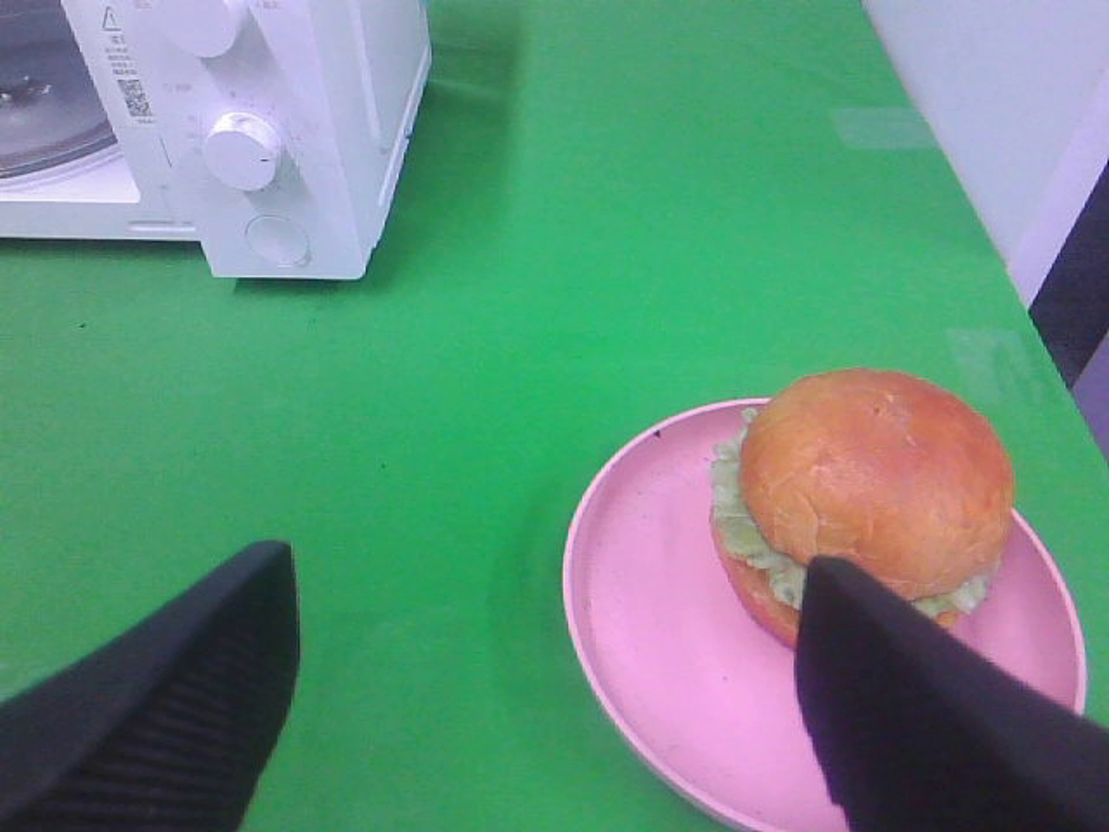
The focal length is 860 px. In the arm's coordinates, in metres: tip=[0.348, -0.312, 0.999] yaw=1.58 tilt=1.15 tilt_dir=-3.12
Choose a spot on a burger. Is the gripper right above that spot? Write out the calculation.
Burger: at (867, 494)
Where the gripper would land: below the picture
Offset right in the picture ≈ 0.104 m
Offset up in the picture ≈ 0.113 m
Picture right, in the arm's axes = (cos(yaw), sin(yaw)) = (cos(1.58), sin(1.58)) = (-0.009, 1.000)
Picture up, in the arm's axes = (-sin(yaw), cos(yaw)) = (-1.000, -0.009)
Move = offset right * picture right + offset up * picture up = 0.104 * (-0.009, 1.000) + 0.113 * (-1.000, -0.009) = (-0.114, 0.103) m
Goal = tip + move = (0.348, -0.312) + (-0.114, 0.103) = (0.234, -0.209) m
Distance to move = sqrt((-0.114)^2 + 0.103^2) = 0.154 m
Lined up (within 0.02 m)? 0.154 >= 0.02, so no
